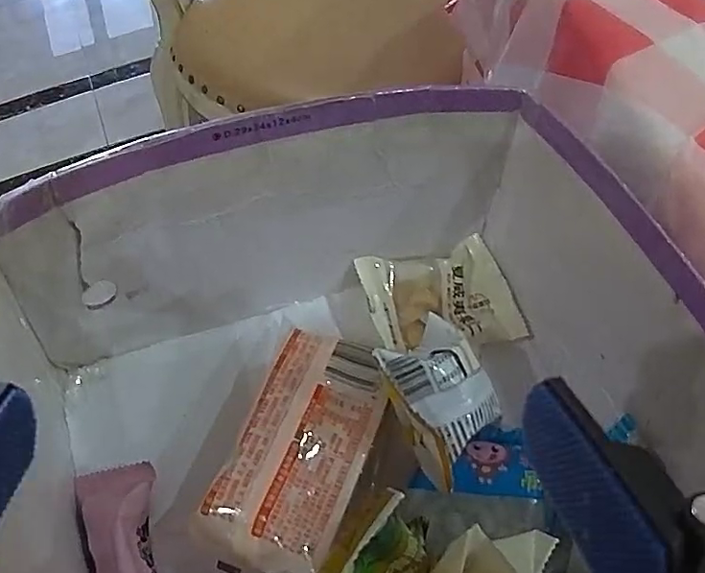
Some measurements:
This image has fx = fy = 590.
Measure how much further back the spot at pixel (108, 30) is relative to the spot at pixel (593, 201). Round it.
approx. 137cm
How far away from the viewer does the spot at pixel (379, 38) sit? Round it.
approx. 74cm
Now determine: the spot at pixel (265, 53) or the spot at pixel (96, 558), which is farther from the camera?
the spot at pixel (265, 53)
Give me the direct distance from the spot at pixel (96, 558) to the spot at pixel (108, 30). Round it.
approx. 179cm
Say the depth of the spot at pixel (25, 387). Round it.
approx. 21cm
